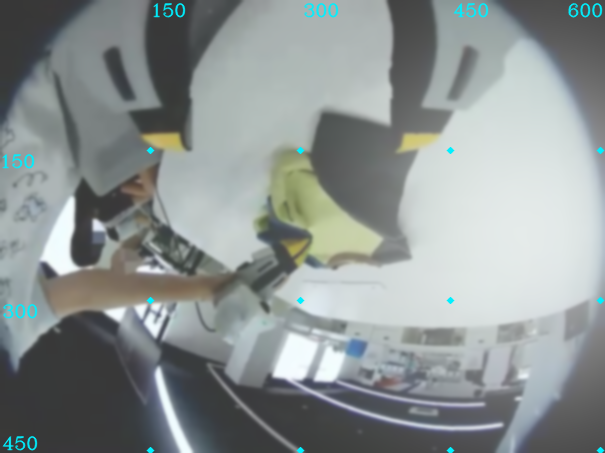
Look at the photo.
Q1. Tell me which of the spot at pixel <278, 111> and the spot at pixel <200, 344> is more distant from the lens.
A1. the spot at pixel <200, 344>

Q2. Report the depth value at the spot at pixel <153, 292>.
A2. ~25.0 centimeters

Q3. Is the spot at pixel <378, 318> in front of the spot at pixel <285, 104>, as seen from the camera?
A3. no

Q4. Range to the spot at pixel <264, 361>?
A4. ~405.3 centimeters

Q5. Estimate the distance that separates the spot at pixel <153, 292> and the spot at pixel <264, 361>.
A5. ~492.8 centimeters

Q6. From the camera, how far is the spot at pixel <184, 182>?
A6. ~39.7 centimeters

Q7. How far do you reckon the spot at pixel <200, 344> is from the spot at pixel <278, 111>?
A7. ~576.1 centimeters

